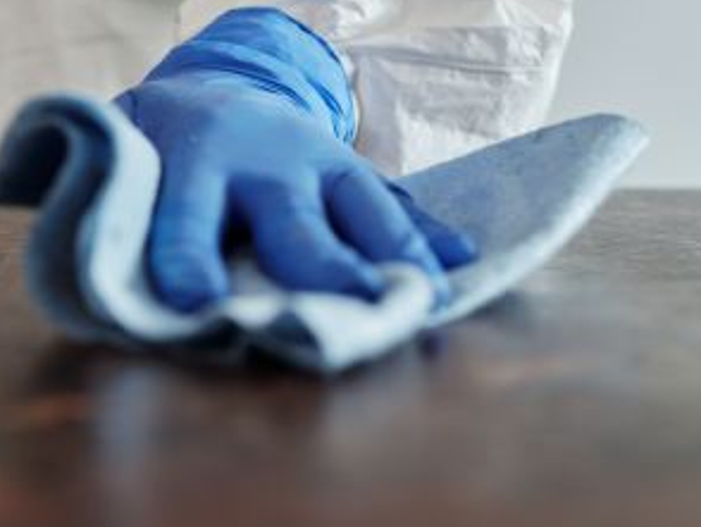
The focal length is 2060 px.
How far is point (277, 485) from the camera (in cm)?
72.5
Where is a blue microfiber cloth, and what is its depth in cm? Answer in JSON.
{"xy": [263, 315], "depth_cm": 82.8}
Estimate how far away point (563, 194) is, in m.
0.985
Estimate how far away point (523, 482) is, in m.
0.729
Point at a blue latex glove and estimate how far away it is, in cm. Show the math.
Pixel: (270, 168)
Edge pixels: (165, 63), (447, 296)
Apparent size = √((447 - 165)² + (296 - 63)²) = 366 px
Physical size ≈ 17.2 cm
Depth = focal length · physical size / apparent size = 2060 · 17.2 / 366 = 96.8 cm
